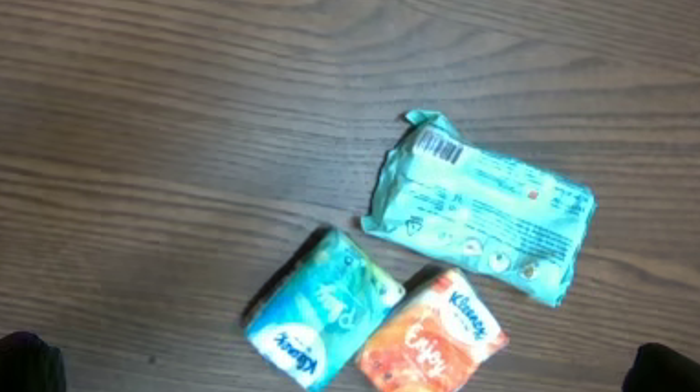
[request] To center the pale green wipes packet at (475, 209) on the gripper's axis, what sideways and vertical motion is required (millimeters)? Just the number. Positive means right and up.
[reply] [+76, -98]
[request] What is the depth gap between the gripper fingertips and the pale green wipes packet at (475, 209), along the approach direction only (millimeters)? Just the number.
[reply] 213
